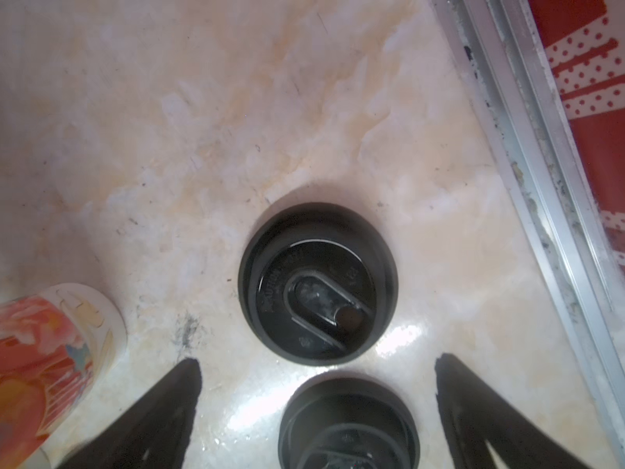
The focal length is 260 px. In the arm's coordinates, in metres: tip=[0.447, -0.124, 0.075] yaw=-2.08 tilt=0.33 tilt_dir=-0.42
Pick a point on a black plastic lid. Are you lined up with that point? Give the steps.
Black plastic lid: at (318, 279)
Spot straight below the gripper: (319, 319)
Gap right in the image: about -0.001 m
Gap up in the image: about 0.021 m
Image right, in the arm's axes = (cos(yaw), sin(yaw)) = (cos(-2.08), sin(-2.08)) = (-0.487, -0.873)
Image up, in the arm's axes = (-sin(yaw), cos(yaw)) = (0.873, -0.487)
Move = gap right * image right + gap up * image up = -0.001 * (-0.487, -0.873) + 0.021 * (0.873, -0.487) = (0.019, -0.009) m
Target = tip + move = (0.447, -0.124) + (0.019, -0.009) = (0.466, -0.133) m
Distance to move = sqrt(0.019^2 + (-0.009)^2) = 0.021 m
Lined up (within 0.02 m)? 0.021 >= 0.02, so no
